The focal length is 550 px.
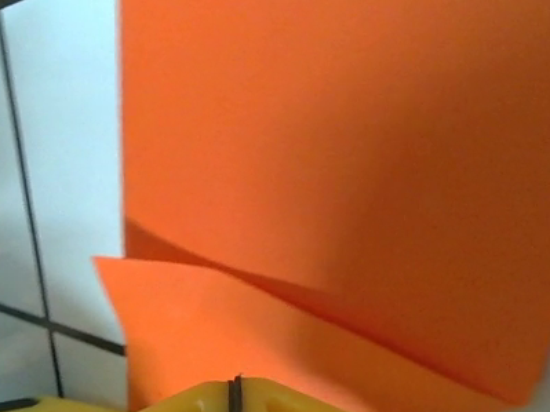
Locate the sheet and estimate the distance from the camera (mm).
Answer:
(377, 80), 89 mm

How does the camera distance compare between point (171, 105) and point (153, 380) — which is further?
point (153, 380)

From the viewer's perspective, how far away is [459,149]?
84 millimetres

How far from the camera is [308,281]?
10.5 cm

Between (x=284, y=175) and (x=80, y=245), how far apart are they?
0.076 metres

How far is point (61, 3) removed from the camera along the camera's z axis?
13.3 centimetres

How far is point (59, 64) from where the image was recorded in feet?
0.456

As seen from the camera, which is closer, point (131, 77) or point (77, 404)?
point (131, 77)

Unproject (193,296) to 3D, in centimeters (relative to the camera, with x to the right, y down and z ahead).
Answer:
(-1.9, 2.1, 12.4)

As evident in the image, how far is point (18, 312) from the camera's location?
0.182 m

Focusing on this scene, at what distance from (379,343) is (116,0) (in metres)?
0.093

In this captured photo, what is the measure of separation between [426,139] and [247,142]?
0.036 meters

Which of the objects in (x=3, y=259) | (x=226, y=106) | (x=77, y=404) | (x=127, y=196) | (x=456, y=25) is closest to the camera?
(x=456, y=25)

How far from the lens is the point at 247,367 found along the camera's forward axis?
0.119 m

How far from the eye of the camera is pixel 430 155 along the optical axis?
8.7cm

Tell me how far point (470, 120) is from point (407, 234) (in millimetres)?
21

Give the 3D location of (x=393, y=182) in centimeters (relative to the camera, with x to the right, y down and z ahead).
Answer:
(1.9, -0.4, 9.1)

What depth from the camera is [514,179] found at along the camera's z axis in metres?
0.080
